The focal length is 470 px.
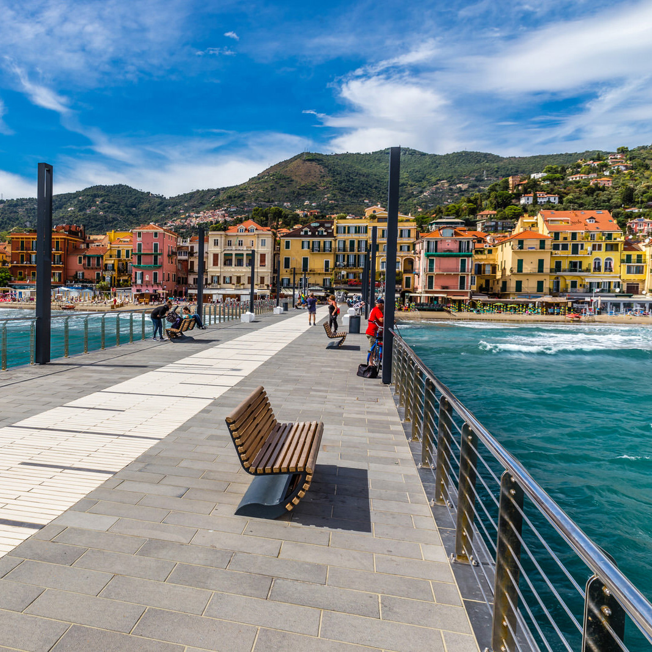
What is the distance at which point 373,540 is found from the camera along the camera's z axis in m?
3.14

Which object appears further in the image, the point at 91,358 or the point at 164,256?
the point at 164,256

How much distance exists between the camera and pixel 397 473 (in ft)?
14.1

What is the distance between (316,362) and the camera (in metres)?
11.0

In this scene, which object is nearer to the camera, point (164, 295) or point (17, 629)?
point (17, 629)

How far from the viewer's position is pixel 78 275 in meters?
74.1

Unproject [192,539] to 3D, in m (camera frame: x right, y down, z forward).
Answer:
(-0.88, 1.41, 3.07)

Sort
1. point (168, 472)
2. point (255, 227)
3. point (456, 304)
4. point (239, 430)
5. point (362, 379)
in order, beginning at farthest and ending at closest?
point (255, 227) > point (456, 304) > point (362, 379) > point (168, 472) > point (239, 430)

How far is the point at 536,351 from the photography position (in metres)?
27.1

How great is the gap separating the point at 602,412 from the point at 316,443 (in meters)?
12.2

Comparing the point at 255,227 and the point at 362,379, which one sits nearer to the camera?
the point at 362,379

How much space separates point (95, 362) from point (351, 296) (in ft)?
167

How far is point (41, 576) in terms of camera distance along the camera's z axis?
2646 mm

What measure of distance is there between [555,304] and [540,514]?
61.6m

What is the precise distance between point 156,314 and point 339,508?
11849 mm

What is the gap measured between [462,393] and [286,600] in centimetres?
1255

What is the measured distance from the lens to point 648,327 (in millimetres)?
50062

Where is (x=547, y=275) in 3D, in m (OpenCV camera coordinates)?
(29.59, -6.70, 62.47)

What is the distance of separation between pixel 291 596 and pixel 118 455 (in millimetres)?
2776

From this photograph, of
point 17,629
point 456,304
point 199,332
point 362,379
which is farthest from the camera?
point 456,304

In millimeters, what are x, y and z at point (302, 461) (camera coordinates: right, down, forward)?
(-164, 959, 3303)

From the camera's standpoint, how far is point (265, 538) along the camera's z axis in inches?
124

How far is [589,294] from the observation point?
204 ft
